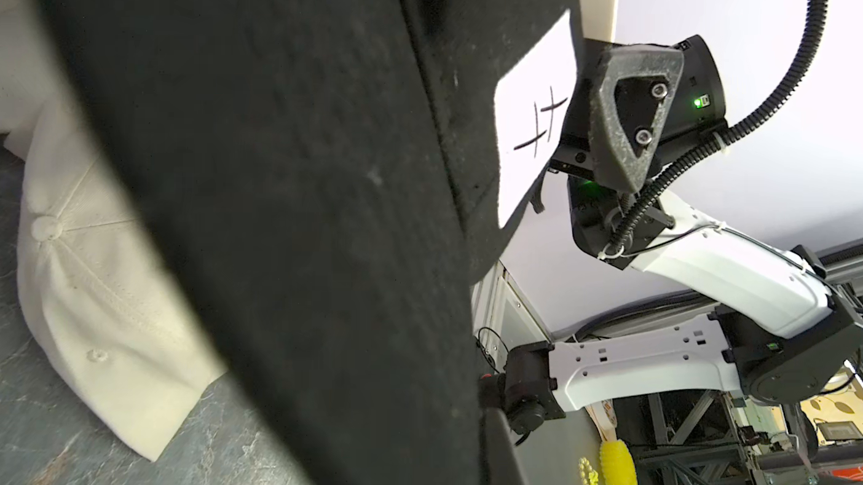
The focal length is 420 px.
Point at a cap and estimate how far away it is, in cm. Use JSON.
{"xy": [107, 313], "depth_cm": 24.8}
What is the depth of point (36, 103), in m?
0.298
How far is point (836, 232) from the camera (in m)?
0.659
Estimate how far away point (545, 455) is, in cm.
70.6
